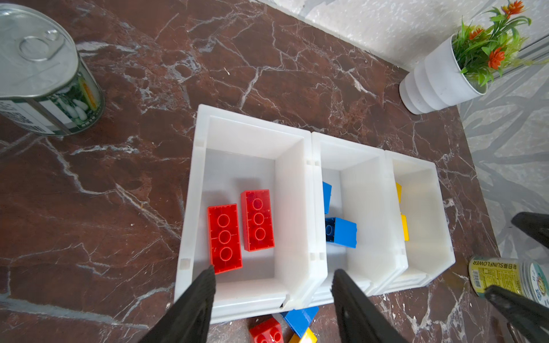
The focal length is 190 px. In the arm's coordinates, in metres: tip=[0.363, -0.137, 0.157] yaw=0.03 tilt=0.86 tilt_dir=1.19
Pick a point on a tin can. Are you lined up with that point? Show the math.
Tin can: pixel (44, 77)
Spot straight below the gripper: (221, 258)
Offset right in the image ~ -0.149 m
Offset up in the image ~ 0.130 m
Image right, in the arm's axes = (cos(yaw), sin(yaw)) = (cos(0.03), sin(0.03)) = (1.000, 0.030)
Image up, in the arm's axes = (-sin(yaw), cos(yaw)) = (-0.030, 1.000)
Move = offset right * image right + offset up * image up = -0.149 * (1.000, 0.030) + 0.130 * (-0.030, 1.000) = (-0.153, 0.126) m
Goal = tip + move = (0.363, -0.137) + (-0.153, 0.126) = (0.210, -0.011) m
Length of the move = sqrt((-0.153)**2 + 0.126**2) = 0.198 m
Lined up (within 0.02 m)? 0.198 >= 0.02, so no
